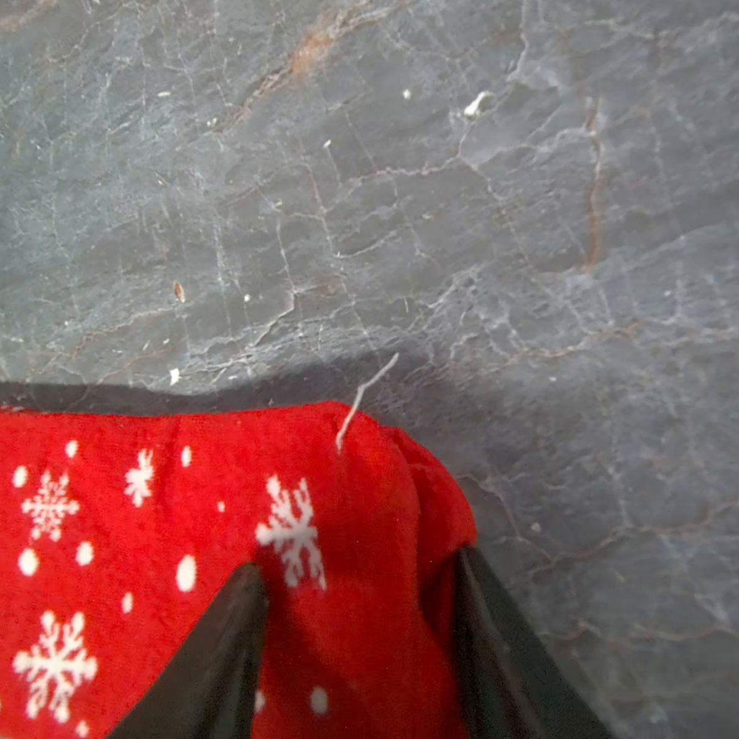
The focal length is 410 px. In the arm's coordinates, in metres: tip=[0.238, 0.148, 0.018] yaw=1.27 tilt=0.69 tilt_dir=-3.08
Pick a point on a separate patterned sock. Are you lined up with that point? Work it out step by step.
Separate patterned sock: at (7, 558)
Where the gripper would land if it went straight down: (355, 594)
Offset right in the picture ≈ -0.102 m
Offset up in the picture ≈ 0.000 m
Picture right, in the arm's axes = (cos(yaw), sin(yaw)) = (cos(1.27), sin(1.27)) = (0.296, 0.955)
Picture up, in the arm's axes = (-sin(yaw), cos(yaw)) = (-0.955, 0.296)
Move = offset right · picture right + offset up · picture up = -0.102 · (0.296, 0.955) + 0.000 · (-0.955, 0.296) = (-0.030, -0.097) m
Goal = tip + move = (0.238, 0.148) + (-0.030, -0.097) = (0.208, 0.051) m
Distance to move = √((-0.030)² + (-0.097)²) = 0.102 m
Lined up (within 0.02 m)? 0.102 ≥ 0.02, so no
